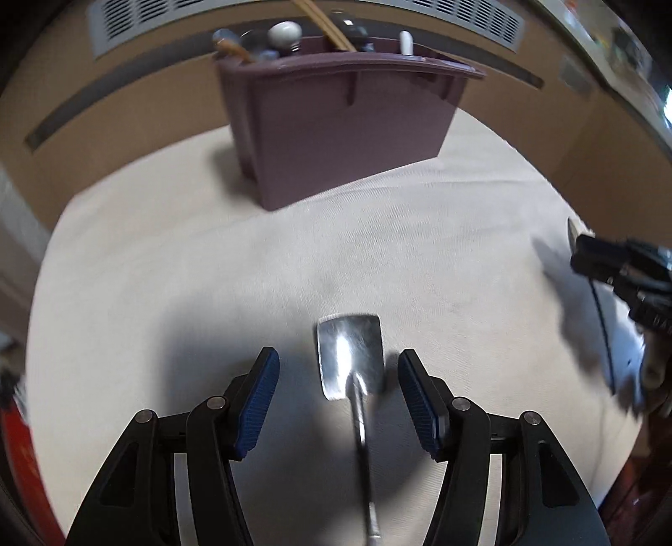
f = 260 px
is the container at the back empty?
no, it has things in it
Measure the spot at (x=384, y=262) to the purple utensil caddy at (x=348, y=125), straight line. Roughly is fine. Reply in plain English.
roughly 9 cm
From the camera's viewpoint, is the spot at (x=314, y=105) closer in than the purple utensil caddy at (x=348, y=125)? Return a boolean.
true
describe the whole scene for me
a pale cloth covers a table with rounded edges, and a silver utensil with a flat shovel-like head lies between two dark gripper fingers. a purple bin holding various utensils stands toward the back. another dark gripper comes in from the right, holding something thin.
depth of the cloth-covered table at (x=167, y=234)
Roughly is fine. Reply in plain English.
That's 16 cm.
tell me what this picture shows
a black gripper is reaching toward a shiny metal utensil on a pale cloth-covered surface, with a purple container behind it.
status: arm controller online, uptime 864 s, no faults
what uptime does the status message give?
the uptime is 864 s.
